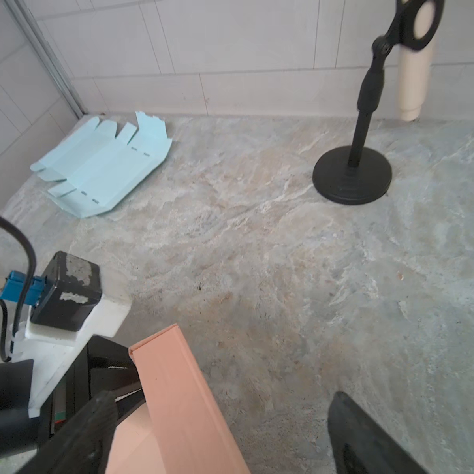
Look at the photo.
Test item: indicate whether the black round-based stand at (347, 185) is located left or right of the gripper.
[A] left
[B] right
[B] right
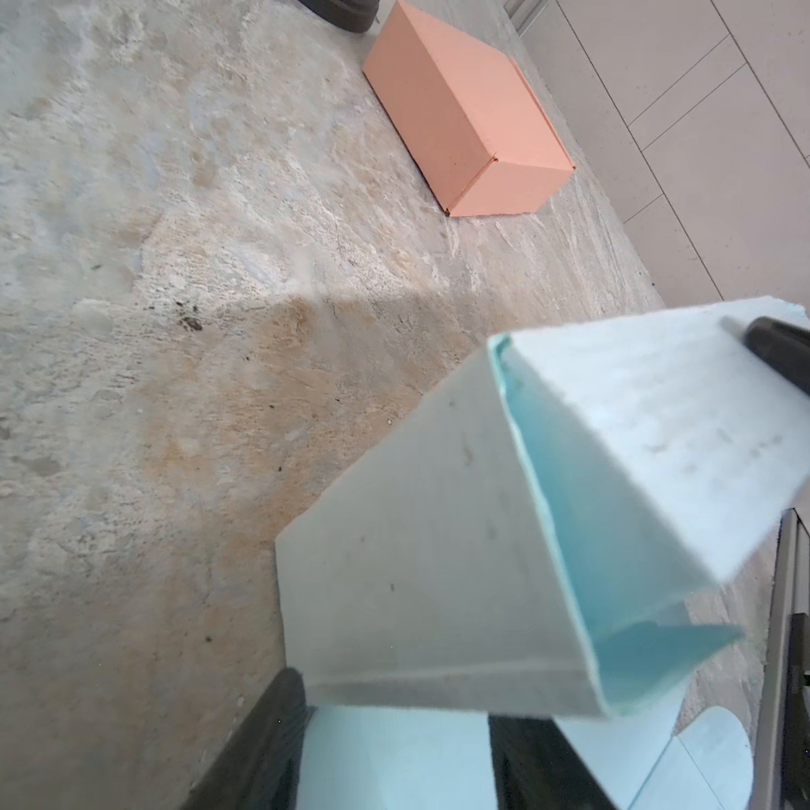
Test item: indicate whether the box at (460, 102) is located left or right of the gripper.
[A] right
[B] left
[A] right
